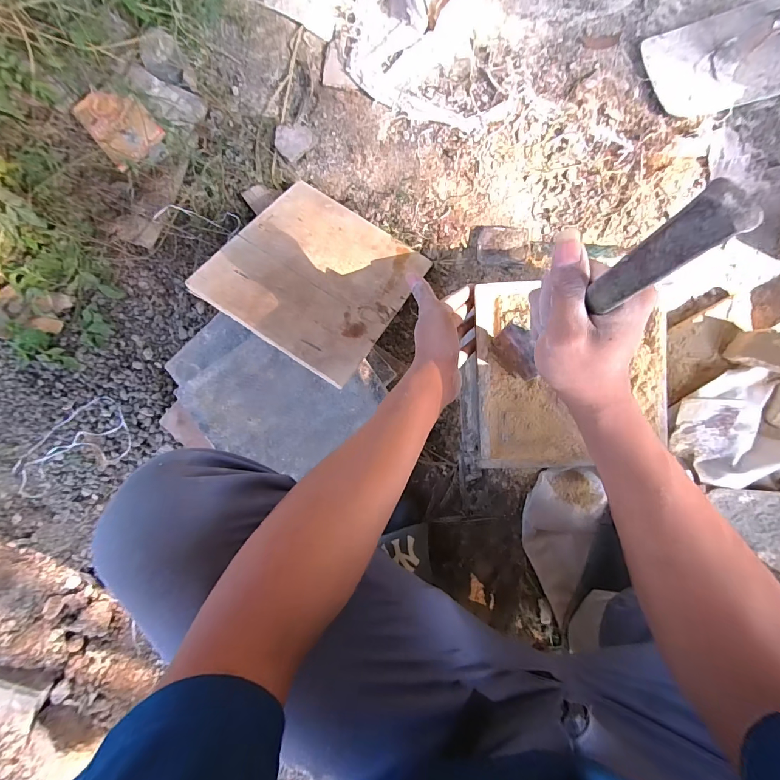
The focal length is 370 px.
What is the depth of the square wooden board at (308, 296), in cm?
52.2
